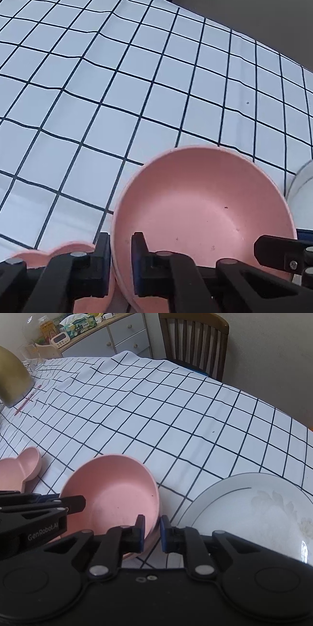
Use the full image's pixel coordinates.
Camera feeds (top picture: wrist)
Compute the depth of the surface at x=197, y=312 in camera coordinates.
About 6.4 centimeters.
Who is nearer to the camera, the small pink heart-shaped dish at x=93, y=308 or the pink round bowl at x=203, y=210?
The small pink heart-shaped dish.
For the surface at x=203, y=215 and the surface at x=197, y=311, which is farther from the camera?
The surface at x=203, y=215.
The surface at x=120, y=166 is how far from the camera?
About 24.0 centimeters.
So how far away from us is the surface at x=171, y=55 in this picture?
About 32.2 centimeters.
